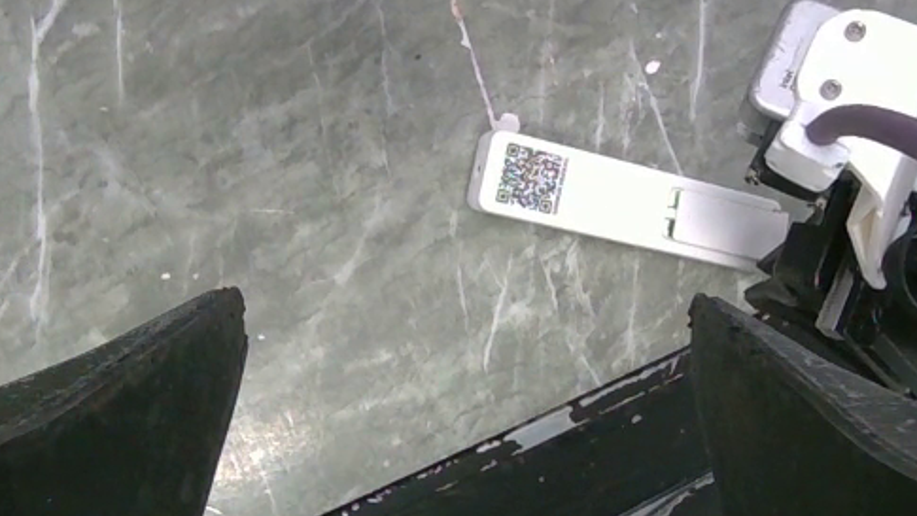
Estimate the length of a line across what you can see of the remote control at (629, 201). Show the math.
Physical span ≈ 3.5 cm
Endpoints: (619, 242), (639, 165)
Span in the image = sqrt((639 - 619)^2 + (242 - 165)^2) = 80 px
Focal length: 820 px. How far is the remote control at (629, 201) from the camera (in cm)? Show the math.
Depth = focal length * physical span / span in the image = 820 * 3.5 / 80 = 35.9 cm
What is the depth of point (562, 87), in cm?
37.2
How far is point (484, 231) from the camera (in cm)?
36.3
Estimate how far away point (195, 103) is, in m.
0.322
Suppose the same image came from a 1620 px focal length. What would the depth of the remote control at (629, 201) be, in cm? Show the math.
Depth = focal length * physical span / span in the image = 1620 * 3.5 / 80 = 70.9 cm
